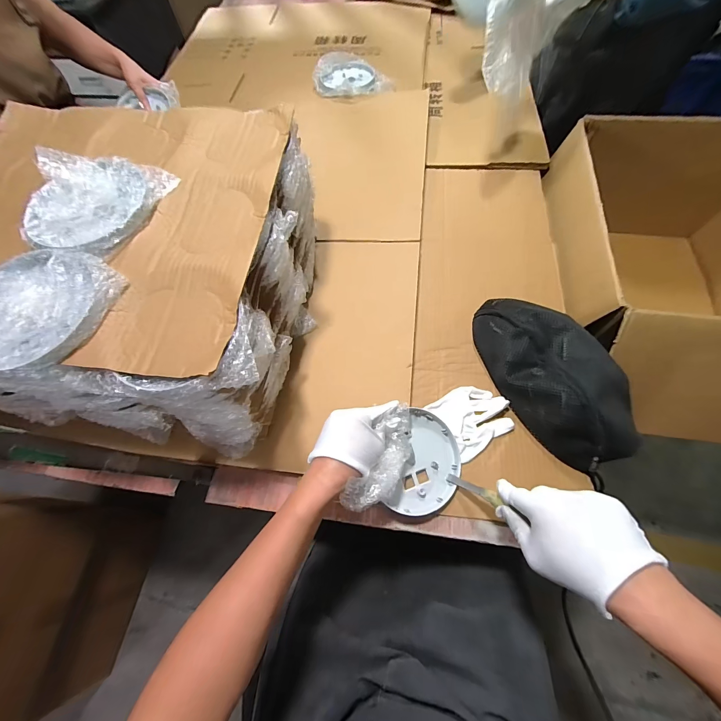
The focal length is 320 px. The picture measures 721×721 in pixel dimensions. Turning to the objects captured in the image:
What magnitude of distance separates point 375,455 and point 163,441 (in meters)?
0.32

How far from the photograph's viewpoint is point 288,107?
428mm

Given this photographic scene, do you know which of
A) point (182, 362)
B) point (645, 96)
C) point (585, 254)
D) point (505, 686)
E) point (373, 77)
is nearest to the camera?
point (182, 362)

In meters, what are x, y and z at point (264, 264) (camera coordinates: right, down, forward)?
(-0.115, -0.115, 0.378)

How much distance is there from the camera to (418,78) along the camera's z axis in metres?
0.81

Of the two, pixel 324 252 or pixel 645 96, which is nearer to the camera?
pixel 324 252

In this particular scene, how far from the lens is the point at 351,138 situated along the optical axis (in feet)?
2.30

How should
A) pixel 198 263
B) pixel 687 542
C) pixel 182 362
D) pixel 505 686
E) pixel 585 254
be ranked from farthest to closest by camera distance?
pixel 687 542
pixel 585 254
pixel 505 686
pixel 198 263
pixel 182 362

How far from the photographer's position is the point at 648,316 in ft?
1.46

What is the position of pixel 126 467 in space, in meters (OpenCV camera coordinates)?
(-0.223, 0.102, 0.300)

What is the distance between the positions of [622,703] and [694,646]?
39.12 inches

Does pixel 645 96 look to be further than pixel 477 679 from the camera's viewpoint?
Yes

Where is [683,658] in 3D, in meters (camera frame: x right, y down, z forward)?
(0.226, 0.209, 0.221)

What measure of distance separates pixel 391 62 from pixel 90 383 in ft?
3.40

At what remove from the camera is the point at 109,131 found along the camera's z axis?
445 millimetres

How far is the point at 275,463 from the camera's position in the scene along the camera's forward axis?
0.45m

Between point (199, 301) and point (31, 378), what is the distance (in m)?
0.16

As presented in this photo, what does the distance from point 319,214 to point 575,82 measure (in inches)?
24.85

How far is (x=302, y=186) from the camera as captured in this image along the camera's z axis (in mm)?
462

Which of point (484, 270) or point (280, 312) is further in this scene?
point (484, 270)

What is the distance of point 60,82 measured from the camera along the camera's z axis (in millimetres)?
657

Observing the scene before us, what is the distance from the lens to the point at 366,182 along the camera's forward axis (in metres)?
0.65

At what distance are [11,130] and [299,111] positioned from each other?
0.54 metres
